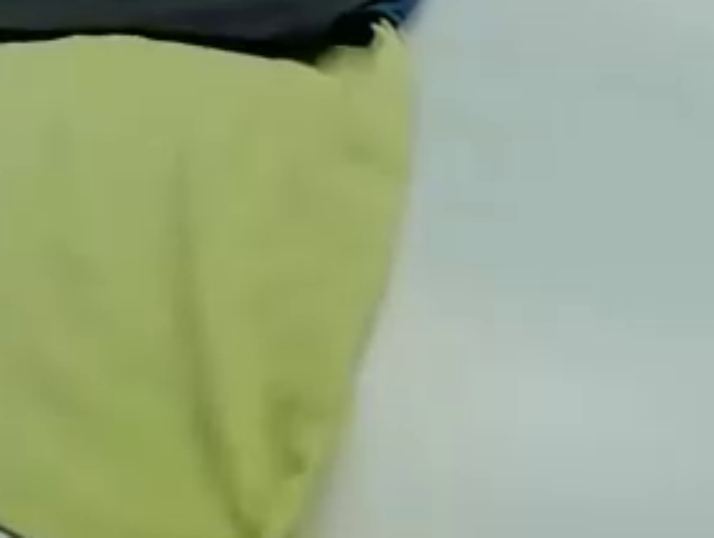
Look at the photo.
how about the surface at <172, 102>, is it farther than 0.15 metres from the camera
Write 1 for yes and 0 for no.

1

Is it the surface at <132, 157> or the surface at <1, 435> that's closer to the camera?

The surface at <1, 435> is closer to the camera.

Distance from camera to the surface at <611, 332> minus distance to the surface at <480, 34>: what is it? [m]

Roughly -0.093 metres.

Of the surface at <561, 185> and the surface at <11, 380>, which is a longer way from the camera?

The surface at <561, 185>, I'd say.

